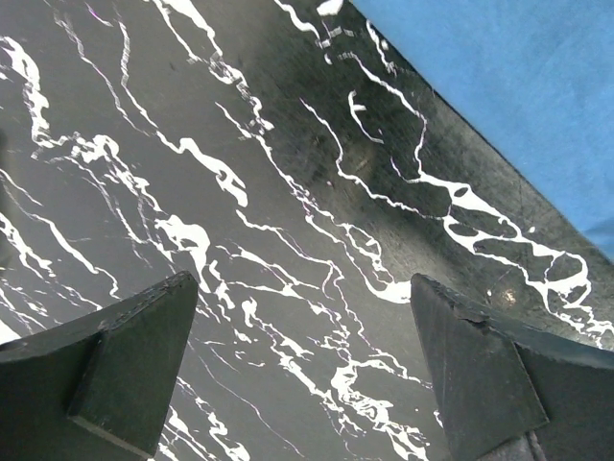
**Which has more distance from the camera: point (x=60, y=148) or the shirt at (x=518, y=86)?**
point (x=60, y=148)

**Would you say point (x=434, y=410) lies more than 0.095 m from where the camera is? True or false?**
True

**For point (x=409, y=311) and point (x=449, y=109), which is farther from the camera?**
point (x=409, y=311)

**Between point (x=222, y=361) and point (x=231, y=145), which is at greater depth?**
point (x=222, y=361)

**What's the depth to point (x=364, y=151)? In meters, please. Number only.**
0.188

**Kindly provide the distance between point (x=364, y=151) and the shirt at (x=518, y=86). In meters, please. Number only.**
0.071

